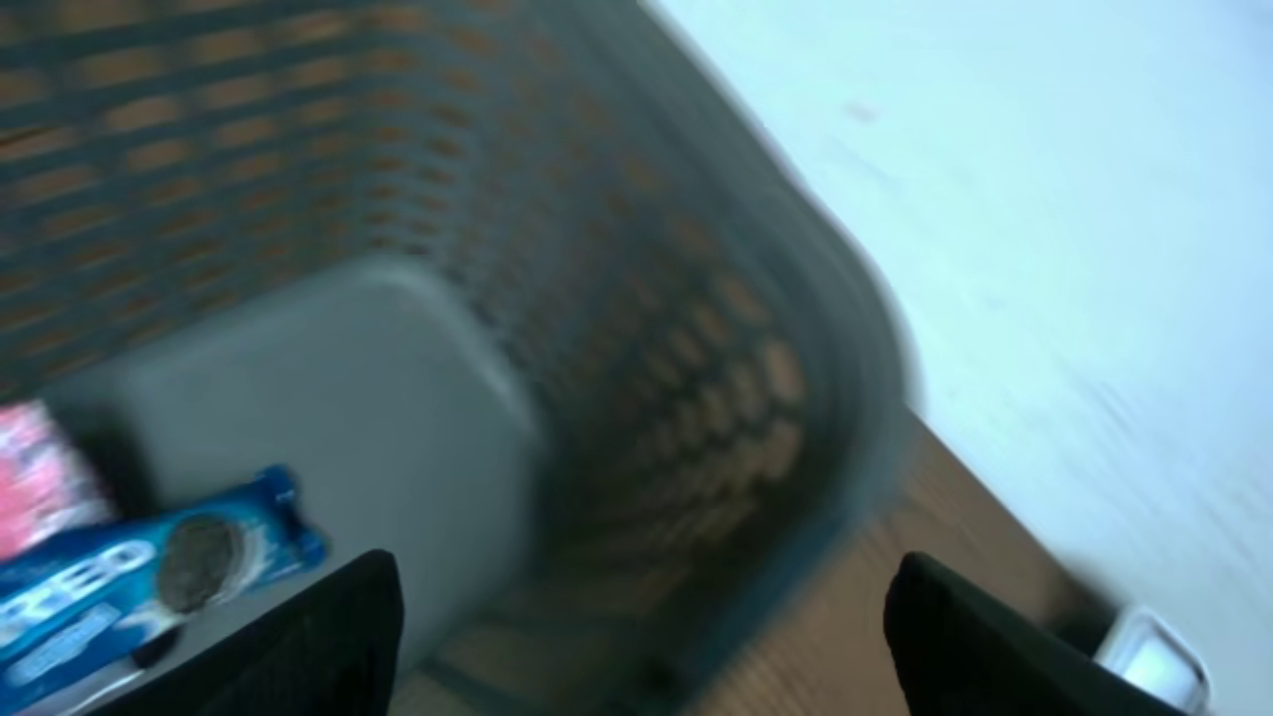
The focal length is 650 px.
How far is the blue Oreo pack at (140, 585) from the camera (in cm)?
28.1
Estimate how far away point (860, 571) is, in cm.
51.9
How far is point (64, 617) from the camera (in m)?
0.253
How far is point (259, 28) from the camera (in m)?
0.257
